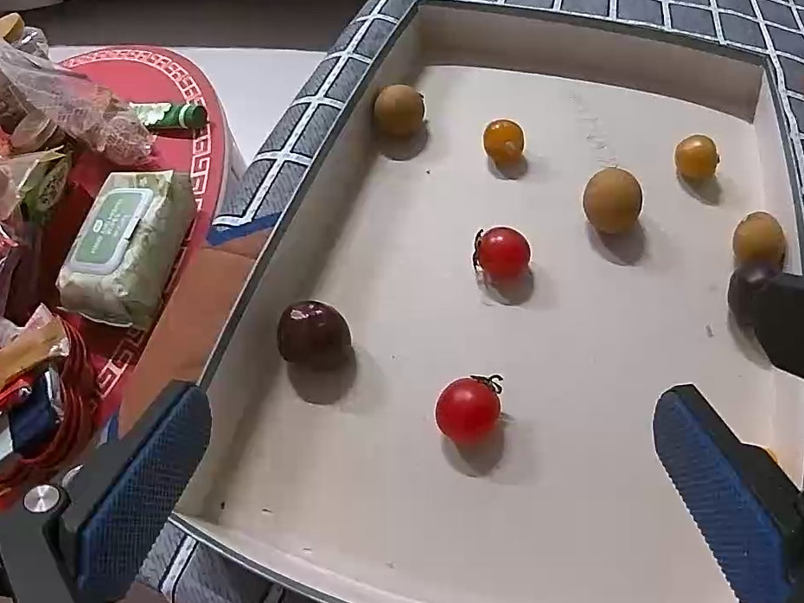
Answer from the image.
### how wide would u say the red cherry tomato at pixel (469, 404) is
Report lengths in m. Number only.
0.022

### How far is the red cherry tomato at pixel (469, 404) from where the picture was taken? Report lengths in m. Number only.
0.169

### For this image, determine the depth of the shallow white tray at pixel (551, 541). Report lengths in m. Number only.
0.156

